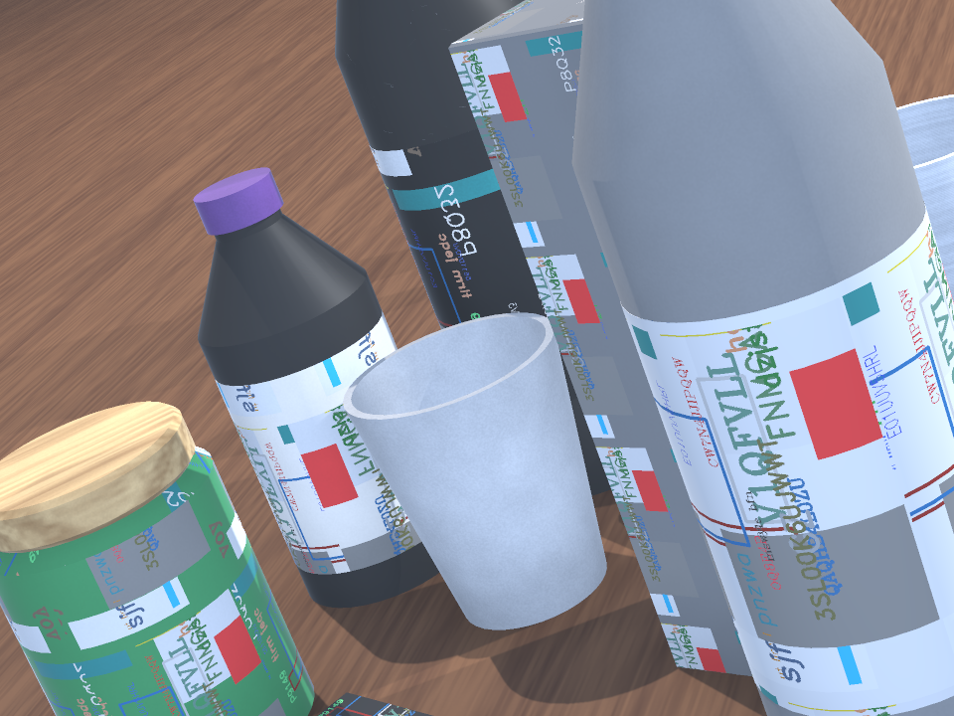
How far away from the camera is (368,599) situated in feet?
2.37

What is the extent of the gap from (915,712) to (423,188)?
30.6 centimetres

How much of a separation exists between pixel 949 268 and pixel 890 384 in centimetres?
26.8

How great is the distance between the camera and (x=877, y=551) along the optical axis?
1.487ft

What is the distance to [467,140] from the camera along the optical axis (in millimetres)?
693

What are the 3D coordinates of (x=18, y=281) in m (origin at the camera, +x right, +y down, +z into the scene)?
(-0.340, -0.056, 1.435)

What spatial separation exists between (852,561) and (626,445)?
12.4 centimetres

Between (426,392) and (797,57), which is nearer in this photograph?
(797,57)

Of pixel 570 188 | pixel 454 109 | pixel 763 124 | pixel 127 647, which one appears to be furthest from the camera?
pixel 454 109

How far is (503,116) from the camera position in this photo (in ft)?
1.76

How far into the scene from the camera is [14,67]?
2.68 m

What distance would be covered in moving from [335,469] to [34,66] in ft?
6.66

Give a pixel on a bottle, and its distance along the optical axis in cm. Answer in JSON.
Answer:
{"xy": [294, 387], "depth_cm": 69.2}

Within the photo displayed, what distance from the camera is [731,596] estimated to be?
19.11 inches

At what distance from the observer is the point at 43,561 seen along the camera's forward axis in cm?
59.8

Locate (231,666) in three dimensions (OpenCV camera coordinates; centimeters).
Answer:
(-7.9, 9.9, 62.0)

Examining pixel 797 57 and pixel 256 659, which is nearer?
pixel 797 57

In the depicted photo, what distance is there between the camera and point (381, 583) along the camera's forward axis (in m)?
0.72
